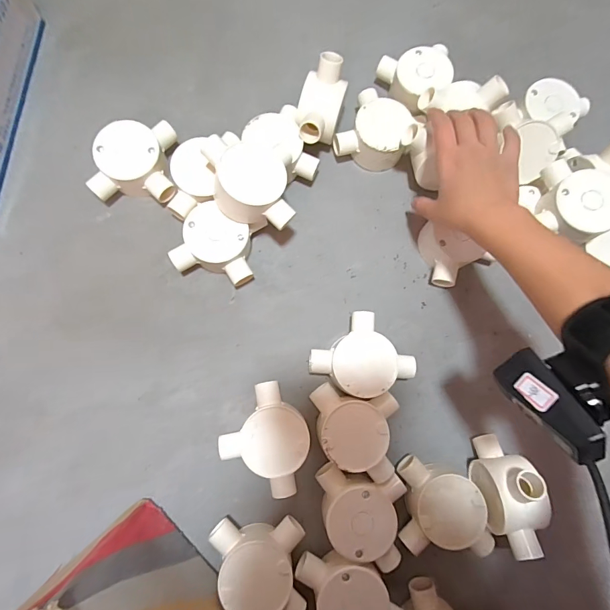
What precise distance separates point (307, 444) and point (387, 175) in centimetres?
31.0

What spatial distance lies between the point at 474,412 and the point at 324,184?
0.992 feet

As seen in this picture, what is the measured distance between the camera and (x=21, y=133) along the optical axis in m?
0.411

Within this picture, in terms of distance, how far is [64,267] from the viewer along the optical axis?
39.5 cm

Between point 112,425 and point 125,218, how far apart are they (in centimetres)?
21.7

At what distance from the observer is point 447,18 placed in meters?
0.466

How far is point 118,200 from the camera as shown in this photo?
41.0 cm

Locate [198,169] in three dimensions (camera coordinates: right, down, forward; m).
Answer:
(-0.107, -0.137, 0.379)

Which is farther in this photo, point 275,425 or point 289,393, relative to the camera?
point 289,393

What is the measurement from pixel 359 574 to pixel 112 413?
0.281 metres

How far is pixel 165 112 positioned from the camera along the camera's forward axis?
1.404 ft

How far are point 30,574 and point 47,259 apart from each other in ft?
0.985

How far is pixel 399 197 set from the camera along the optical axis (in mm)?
436

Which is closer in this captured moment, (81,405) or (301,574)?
(301,574)

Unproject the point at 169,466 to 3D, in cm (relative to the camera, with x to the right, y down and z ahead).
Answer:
(-13.5, 16.1, 37.5)

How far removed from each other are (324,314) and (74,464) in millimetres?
293

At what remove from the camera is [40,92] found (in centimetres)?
42.0

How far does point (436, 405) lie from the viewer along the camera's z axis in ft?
1.328

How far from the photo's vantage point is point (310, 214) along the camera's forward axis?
43.0 centimetres

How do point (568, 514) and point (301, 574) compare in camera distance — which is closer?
point (301, 574)

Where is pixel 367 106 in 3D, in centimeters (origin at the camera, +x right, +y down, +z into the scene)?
(6.8, -21.4, 40.6)
